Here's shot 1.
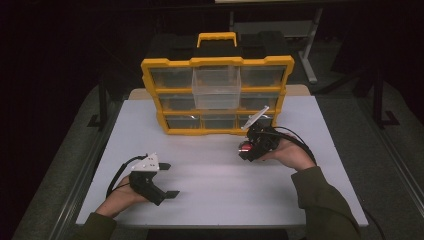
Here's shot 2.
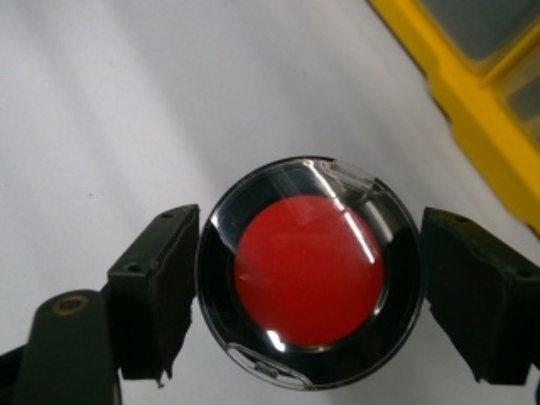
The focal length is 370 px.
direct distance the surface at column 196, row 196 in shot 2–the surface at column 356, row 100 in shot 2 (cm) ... 9.7
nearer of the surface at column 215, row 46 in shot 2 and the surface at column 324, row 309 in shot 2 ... surface at column 324, row 309 in shot 2
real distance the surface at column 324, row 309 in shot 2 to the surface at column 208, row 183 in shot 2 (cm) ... 11.4
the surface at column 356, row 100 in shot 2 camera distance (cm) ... 19.3
